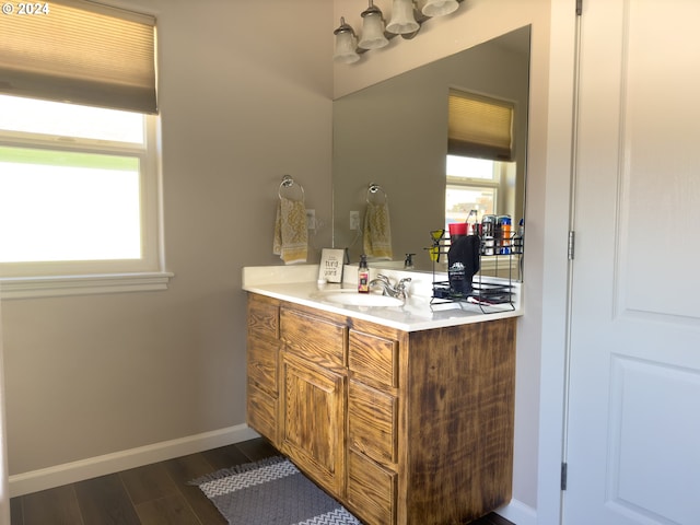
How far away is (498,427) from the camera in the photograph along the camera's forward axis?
6.06 feet

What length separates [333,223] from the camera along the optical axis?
2.88 meters

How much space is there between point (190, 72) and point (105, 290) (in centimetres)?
113

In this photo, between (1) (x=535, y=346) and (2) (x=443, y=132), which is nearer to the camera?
(1) (x=535, y=346)

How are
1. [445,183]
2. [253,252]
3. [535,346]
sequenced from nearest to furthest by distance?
[535,346]
[445,183]
[253,252]

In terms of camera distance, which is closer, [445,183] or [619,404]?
[619,404]

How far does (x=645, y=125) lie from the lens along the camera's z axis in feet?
4.98

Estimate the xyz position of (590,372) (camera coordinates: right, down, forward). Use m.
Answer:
(0.83, 0.38, 1.68)

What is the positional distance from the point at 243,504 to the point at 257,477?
0.75ft

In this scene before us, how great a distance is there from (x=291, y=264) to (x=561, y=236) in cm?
148

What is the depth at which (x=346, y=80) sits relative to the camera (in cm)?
276

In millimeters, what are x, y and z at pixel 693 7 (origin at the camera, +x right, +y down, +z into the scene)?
(992, -736, 1399)

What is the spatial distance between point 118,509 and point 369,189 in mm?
1867

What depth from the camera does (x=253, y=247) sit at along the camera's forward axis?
2609mm

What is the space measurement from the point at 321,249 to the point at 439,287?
0.99m

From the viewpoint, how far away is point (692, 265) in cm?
143

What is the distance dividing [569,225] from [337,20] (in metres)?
1.88

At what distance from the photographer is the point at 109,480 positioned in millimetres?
2211

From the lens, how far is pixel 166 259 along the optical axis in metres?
2.36

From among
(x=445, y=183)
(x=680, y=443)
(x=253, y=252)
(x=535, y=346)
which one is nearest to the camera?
(x=680, y=443)

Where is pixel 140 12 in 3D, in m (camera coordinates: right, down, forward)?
(-0.97, -1.15, 2.24)

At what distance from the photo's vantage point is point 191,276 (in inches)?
95.9

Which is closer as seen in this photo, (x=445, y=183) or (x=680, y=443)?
(x=680, y=443)
